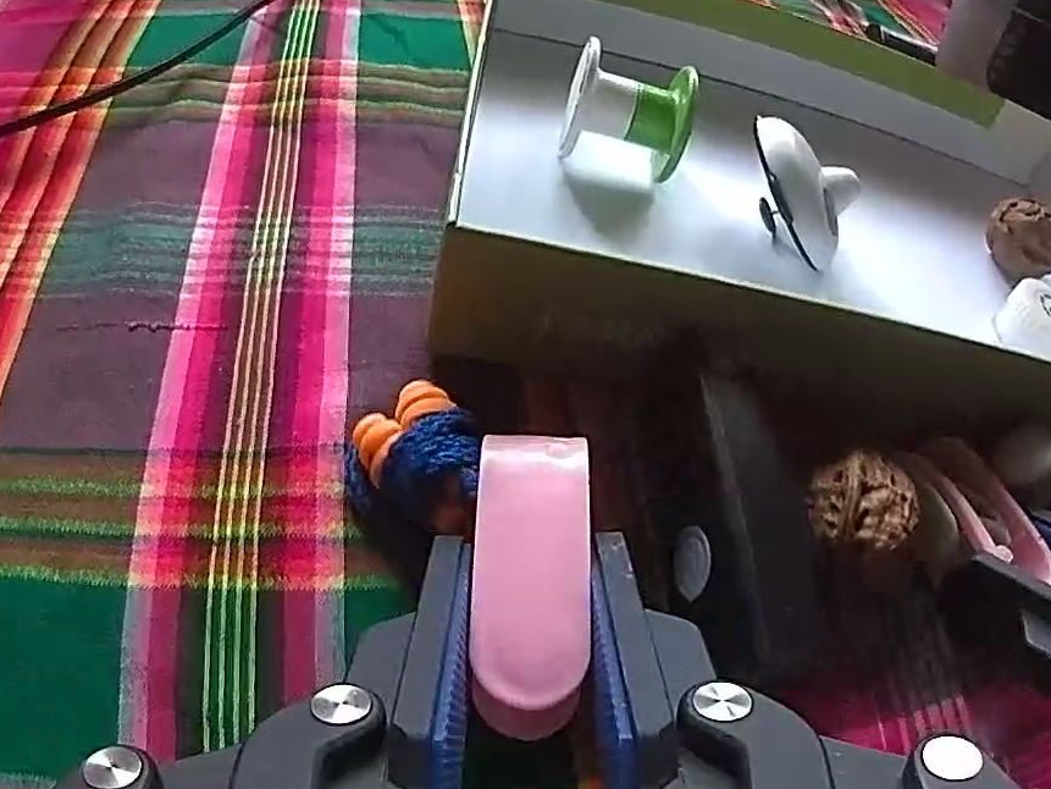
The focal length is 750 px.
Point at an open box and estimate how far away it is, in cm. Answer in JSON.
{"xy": [772, 321], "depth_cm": 14.0}
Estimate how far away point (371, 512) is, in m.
0.134
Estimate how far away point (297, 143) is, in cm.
19.1
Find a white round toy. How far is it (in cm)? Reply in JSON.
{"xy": [797, 192], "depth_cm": 17.6}
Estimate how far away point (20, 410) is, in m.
0.129
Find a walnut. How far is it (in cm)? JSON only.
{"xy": [1025, 238], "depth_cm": 20.9}
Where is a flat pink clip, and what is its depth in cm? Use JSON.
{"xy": [527, 577], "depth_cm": 10.5}
